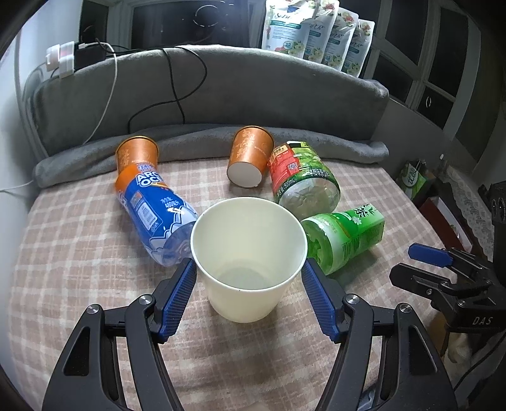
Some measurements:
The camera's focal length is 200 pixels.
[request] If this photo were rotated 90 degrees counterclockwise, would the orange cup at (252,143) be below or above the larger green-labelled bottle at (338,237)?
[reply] Below
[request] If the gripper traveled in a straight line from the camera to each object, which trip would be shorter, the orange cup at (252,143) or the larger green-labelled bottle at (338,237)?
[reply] The larger green-labelled bottle
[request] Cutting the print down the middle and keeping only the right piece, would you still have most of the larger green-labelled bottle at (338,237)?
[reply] Yes
